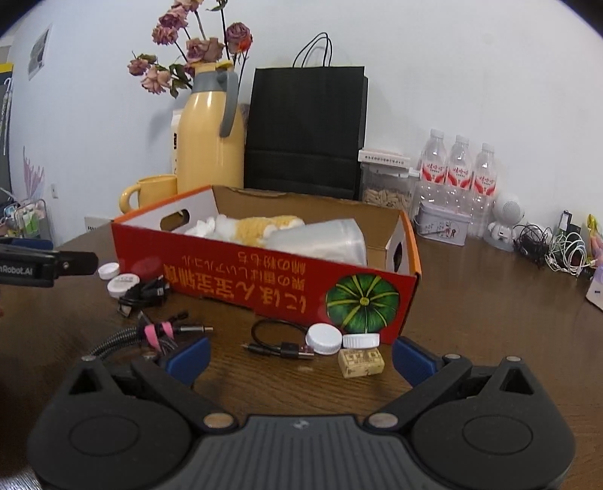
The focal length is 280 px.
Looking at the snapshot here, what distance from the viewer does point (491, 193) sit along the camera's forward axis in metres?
0.499

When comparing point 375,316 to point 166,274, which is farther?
point 166,274

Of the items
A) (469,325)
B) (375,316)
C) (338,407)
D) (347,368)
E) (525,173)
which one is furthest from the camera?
(525,173)

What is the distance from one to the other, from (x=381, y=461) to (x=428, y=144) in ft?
2.150

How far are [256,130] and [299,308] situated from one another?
1.583ft

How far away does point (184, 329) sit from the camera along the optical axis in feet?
0.661

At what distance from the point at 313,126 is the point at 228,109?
188mm

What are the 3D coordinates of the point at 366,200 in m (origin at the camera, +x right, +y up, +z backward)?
(0.129, 0.143, -0.535)

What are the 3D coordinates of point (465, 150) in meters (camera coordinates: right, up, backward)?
(0.366, 0.273, -0.509)

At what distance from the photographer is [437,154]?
1.728ft

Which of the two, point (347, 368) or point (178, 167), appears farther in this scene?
point (178, 167)

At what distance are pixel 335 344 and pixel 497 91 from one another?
2.235 ft

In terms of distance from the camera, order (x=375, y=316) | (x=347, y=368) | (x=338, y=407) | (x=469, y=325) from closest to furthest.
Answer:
(x=338, y=407), (x=347, y=368), (x=375, y=316), (x=469, y=325)

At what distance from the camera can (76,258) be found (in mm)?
164

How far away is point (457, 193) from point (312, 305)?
1.601ft

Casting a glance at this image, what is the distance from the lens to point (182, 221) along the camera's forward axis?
391 mm

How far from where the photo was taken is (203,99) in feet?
1.390

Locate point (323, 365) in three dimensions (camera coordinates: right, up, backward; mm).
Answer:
(16, -72, -207)

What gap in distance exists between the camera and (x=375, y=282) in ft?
0.673

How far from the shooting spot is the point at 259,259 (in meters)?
0.225

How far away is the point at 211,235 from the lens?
303 millimetres

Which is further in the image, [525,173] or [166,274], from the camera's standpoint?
[525,173]

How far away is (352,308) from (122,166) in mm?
1047
